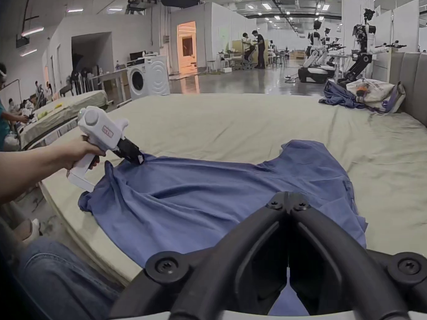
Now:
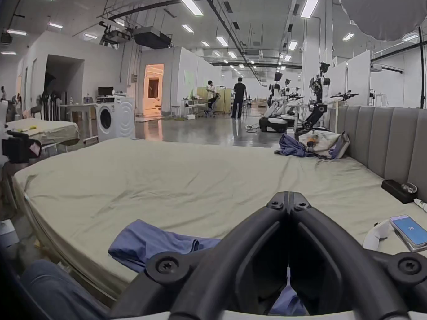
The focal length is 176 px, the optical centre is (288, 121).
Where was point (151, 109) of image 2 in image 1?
[187, 66]
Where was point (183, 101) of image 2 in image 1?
[218, 55]
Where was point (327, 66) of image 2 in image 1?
[371, 13]
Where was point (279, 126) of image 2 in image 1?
[319, 77]
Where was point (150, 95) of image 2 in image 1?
[185, 54]
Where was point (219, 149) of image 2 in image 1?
[256, 98]
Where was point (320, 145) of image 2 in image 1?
[372, 95]
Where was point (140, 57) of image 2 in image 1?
[169, 18]
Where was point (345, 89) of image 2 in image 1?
[391, 40]
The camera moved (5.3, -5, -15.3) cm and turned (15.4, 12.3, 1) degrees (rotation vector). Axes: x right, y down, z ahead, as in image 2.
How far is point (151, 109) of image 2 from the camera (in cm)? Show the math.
Match in image 1: (187, 66)
Lens distortion: too large to triangulate
Estimated depth: about 597.9 cm
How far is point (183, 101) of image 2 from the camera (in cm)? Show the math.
Match in image 1: (218, 55)
Lens distortion: too large to triangulate
Estimated depth: about 614.7 cm
